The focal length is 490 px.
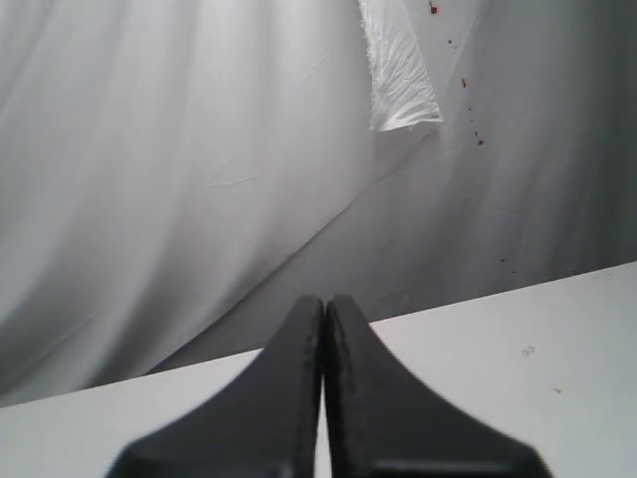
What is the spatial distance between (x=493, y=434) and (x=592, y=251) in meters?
1.032

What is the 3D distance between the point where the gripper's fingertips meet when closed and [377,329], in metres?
0.635

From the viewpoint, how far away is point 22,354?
1.150 meters

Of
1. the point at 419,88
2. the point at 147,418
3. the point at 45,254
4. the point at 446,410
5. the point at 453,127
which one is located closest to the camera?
the point at 446,410

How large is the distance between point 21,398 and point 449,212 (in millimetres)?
1105

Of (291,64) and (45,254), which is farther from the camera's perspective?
(45,254)

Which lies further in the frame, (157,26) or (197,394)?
(157,26)

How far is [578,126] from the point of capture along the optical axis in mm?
870

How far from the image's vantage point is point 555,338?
1.937ft

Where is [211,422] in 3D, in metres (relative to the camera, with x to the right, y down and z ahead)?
(-0.013, 0.026, 0.063)

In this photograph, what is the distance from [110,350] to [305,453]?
1209 mm

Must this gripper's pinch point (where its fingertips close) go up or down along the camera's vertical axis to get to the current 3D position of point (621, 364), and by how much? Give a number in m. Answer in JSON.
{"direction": "down", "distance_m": 0.121}

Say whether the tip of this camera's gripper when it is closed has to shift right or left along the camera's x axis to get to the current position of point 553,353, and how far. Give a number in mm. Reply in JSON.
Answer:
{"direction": "right", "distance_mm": 269}

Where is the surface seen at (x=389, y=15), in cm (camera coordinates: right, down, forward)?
(11.4, -32.1, 78.2)

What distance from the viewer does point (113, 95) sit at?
89.2 cm

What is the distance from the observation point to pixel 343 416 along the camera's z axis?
71mm

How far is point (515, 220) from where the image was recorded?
3.115ft

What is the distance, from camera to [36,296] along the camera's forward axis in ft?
3.542

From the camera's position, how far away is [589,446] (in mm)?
453

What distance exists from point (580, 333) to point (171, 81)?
74.3 centimetres

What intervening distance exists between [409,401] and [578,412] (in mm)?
512

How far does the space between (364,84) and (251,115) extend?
0.692ft

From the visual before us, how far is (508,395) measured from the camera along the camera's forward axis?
0.538 meters

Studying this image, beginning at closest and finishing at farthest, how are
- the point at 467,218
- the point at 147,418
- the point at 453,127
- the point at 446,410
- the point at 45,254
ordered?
the point at 446,410, the point at 147,418, the point at 453,127, the point at 467,218, the point at 45,254

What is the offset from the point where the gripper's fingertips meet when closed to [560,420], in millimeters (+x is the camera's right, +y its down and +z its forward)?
(237, 165, 367)

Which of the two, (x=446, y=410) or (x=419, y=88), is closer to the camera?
(x=446, y=410)

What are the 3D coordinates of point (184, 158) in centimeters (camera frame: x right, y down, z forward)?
(-25.3, -11.3, 93.4)
